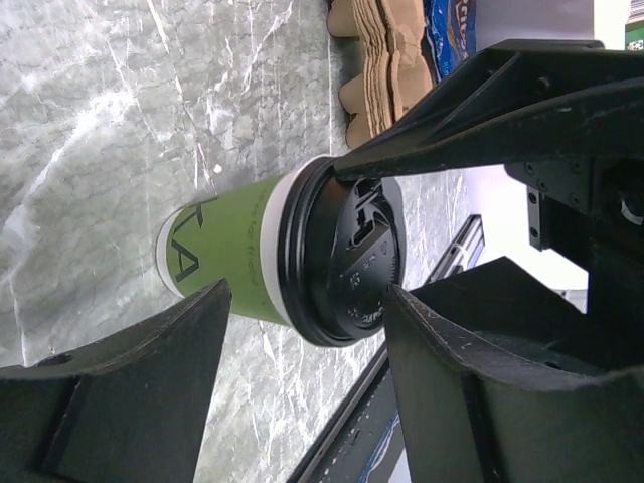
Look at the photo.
Going 0.8cm along the direction the fingers point: short of the black lid still? Answer: Yes.
Tell me the sideways offset of the black lid relative to the end effector. [centimeters] Number only. Count right as positive. Answer: 1.4
